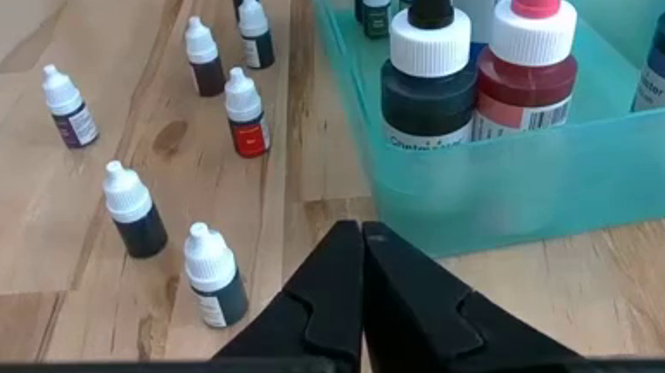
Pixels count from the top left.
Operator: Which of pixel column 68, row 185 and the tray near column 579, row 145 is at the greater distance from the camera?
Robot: The farther one is pixel column 68, row 185.
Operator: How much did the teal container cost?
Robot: The photo doesn't show what the container cost, so I can't tell.
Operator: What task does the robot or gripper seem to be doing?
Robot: Possibly sorting small bottles into a bin
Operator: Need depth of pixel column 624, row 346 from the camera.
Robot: I'd estimate 204 mm.
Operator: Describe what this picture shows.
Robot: A black gripper points toward small white-capped dropper bottles standing on a wooden surface, beside a translucent teal bin holding larger bottles of dark and red liquid.
